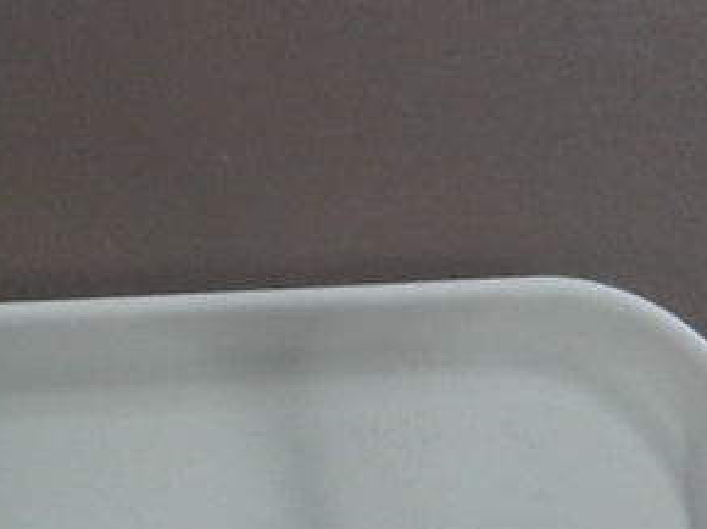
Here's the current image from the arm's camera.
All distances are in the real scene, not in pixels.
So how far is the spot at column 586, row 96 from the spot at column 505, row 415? 0.06 m
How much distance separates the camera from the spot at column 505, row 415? 0.18 m
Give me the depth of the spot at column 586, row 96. 0.19 m
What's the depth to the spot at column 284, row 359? 0.17 m
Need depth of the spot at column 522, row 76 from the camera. 0.19 m
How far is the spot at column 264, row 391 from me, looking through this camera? 0.17 m
